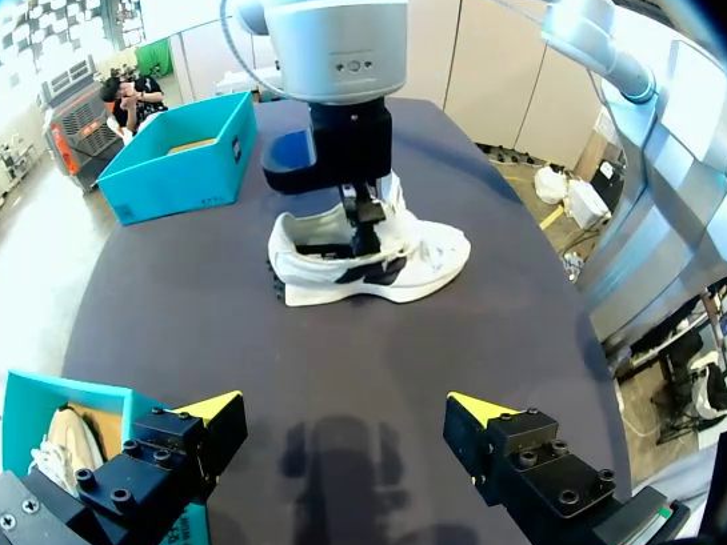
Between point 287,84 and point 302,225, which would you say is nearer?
point 287,84

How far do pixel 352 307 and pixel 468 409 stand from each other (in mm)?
300

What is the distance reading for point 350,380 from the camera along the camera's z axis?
323mm

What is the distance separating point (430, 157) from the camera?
2.170ft

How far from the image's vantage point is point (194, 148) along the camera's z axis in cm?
39.4

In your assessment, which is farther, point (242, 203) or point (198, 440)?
point (242, 203)

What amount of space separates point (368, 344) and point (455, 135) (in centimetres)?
73.1

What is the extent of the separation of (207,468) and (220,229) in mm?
480

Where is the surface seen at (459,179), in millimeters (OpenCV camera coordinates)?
(225, -220, 610)

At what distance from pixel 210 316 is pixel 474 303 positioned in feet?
1.283

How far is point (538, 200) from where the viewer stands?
1994mm

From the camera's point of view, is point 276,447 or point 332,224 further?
point 332,224

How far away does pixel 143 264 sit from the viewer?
1.342 ft

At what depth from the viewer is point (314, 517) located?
0.708ft

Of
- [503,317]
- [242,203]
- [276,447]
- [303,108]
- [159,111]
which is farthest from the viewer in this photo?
[159,111]

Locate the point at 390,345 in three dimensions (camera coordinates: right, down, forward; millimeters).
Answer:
(35, 94, 354)

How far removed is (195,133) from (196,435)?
90.1 cm

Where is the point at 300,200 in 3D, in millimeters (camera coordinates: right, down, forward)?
(-119, -140, 523)

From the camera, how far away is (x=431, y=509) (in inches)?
8.94

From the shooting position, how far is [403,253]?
0.350 meters

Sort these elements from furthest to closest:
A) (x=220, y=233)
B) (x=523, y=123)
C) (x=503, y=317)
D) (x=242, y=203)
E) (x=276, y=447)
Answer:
(x=523, y=123)
(x=242, y=203)
(x=220, y=233)
(x=503, y=317)
(x=276, y=447)

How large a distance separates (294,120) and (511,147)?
2334 mm

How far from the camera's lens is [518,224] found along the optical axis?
0.531 meters
